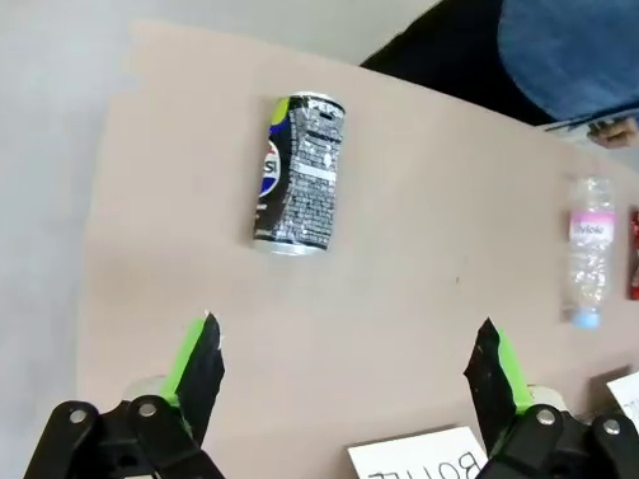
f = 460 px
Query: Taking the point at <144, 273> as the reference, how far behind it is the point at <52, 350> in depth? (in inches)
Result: 27.8 in
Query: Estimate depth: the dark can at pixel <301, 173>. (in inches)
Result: 12.3 in
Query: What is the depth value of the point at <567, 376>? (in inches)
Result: 19.3 in
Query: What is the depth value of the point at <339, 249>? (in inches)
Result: 14.8 in
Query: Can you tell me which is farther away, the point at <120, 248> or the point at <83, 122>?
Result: The point at <83, 122>
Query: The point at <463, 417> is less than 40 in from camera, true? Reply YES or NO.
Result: YES
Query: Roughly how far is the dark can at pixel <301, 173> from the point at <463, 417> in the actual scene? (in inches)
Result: 11.7 in
